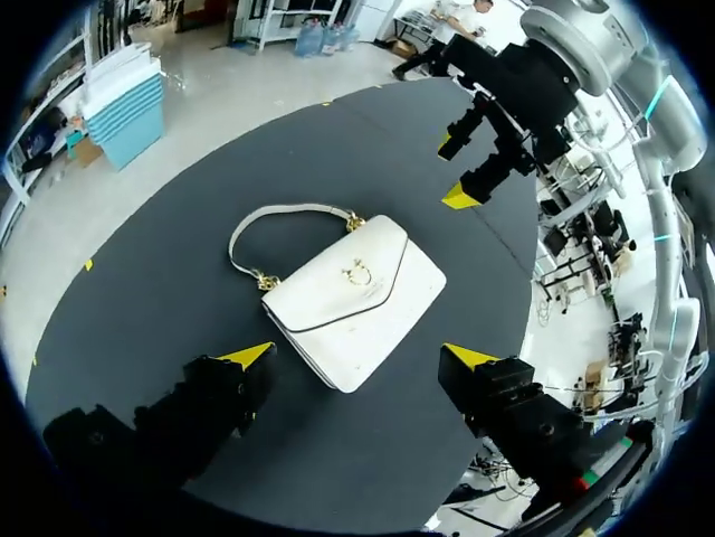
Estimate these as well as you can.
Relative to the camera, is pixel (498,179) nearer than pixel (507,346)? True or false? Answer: True.
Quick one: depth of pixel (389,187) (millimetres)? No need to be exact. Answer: 416
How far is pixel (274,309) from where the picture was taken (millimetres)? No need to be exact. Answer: 224
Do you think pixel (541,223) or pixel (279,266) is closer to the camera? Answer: pixel (279,266)
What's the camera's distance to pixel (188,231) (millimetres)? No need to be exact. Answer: 262
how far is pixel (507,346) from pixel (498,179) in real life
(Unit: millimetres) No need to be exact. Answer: 348
